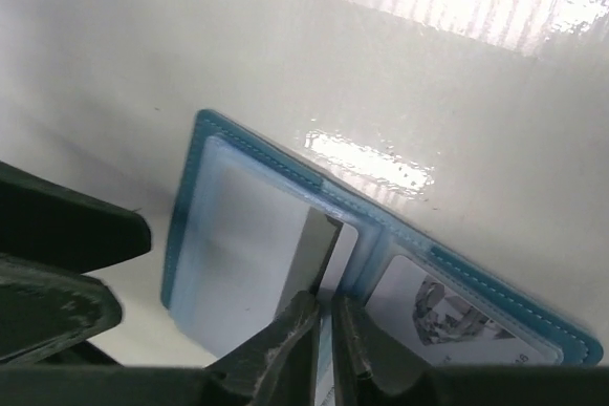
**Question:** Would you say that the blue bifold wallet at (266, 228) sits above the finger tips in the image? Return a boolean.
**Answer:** True.

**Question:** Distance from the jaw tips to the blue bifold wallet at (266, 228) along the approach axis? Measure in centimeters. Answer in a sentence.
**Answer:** In the pointing direction, the distance still to close between the jaws and the blue bifold wallet at (266, 228) is 2.7cm.

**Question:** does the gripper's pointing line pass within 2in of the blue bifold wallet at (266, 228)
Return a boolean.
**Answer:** true

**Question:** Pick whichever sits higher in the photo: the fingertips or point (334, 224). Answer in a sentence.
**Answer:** In the photo, point (334, 224) appears higher than the fingertips.

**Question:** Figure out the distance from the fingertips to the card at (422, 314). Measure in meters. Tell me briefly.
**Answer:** Measured from the fingertips, the card at (422, 314) is 0.034m away.

